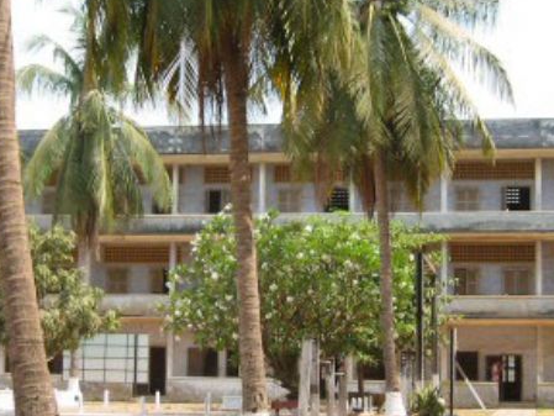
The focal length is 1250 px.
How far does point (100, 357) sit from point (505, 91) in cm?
2837

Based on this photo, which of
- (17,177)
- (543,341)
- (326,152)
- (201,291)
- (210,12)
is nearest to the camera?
(17,177)

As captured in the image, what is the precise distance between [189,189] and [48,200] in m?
6.27

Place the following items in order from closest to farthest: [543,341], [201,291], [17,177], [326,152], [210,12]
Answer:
1. [17,177]
2. [210,12]
3. [326,152]
4. [201,291]
5. [543,341]

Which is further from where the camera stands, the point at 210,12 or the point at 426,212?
the point at 426,212

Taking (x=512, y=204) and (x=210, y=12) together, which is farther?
(x=512, y=204)

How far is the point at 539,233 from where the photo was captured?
4487cm

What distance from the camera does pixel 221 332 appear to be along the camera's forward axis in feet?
101

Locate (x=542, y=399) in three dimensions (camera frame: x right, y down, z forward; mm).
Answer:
(9148, 6595, 43184)

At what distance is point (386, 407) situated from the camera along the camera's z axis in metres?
26.9

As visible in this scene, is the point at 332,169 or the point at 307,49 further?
the point at 332,169

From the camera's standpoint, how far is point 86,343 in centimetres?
4962

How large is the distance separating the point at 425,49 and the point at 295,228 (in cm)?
840

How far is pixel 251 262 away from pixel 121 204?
80.2ft

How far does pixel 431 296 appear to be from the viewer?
3350 centimetres

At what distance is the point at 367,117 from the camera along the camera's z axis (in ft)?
71.6

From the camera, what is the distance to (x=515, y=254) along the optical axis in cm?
4665

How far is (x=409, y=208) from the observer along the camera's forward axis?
47.5 m

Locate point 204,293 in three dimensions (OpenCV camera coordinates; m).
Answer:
(-1.82, 2.13, 31.32)

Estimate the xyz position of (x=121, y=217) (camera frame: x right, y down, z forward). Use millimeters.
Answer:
(-4904, 311, 39579)

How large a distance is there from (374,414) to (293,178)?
32.2ft

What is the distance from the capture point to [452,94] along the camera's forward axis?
84.4 feet

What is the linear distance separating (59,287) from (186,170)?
1245cm
